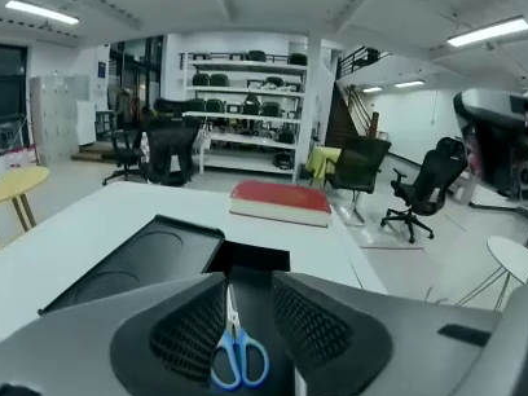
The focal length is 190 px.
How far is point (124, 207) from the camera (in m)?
0.52
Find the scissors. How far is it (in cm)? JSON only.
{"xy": [237, 352], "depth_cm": 19.8}
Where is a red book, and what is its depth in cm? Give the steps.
Position in the image: (281, 201)
Edges: (230, 194), (329, 209)
Apparent size = √((329 − 230)² + (209 − 194)²) = 100 px
Real size ≈ 27.2 cm
Distance = focal length × real size ÷ apparent size = 190 × 27.2 ÷ 100 = 51.7 cm
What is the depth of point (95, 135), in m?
4.23
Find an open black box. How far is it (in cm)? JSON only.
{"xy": [258, 264], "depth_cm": 33.8}
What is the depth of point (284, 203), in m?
0.51
